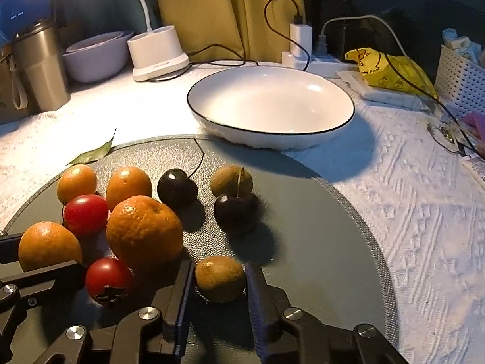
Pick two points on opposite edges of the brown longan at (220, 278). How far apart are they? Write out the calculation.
Real size ≈ 2.3 cm
Endpoints: (220, 255), (220, 303)
Size in the image = 303 - 255 = 48 px
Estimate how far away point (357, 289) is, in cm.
12.1
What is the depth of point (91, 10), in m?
0.364
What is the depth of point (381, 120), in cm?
24.3
